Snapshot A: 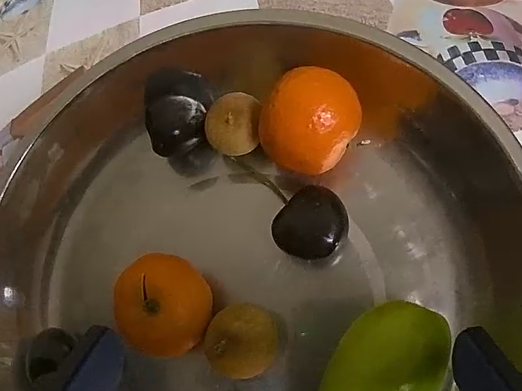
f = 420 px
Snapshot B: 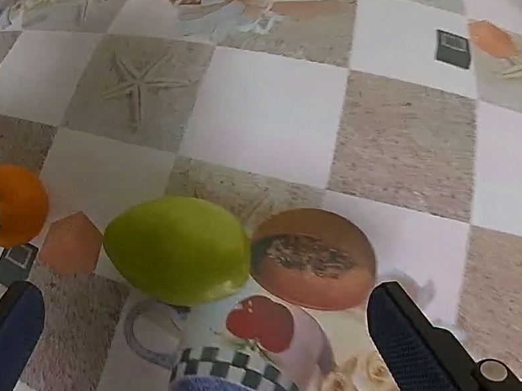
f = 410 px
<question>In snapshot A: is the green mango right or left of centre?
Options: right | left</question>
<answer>right</answer>
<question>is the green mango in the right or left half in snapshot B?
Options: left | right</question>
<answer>left</answer>
